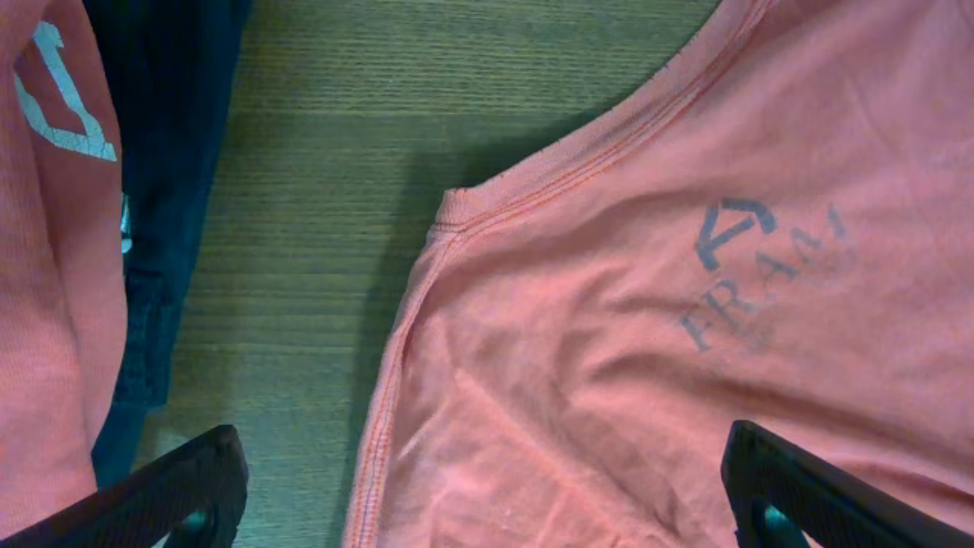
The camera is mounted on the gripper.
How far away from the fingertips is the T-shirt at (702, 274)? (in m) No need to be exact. Looks like 0.17 m.
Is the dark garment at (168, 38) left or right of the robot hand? Easy: left.
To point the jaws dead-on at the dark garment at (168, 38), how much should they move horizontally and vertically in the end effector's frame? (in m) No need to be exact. It's 0.11 m to the left and 0.07 m up in the gripper's frame.
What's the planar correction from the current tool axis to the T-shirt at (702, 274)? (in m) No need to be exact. The alignment correction needed for the T-shirt at (702, 274) in gripper coordinates is 0.10 m to the right and 0.03 m down.
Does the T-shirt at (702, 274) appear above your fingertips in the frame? Yes.
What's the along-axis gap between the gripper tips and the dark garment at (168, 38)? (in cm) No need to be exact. About 12 cm.
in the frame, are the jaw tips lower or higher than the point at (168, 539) In the frame, the jaw tips appear higher than the point at (168, 539).
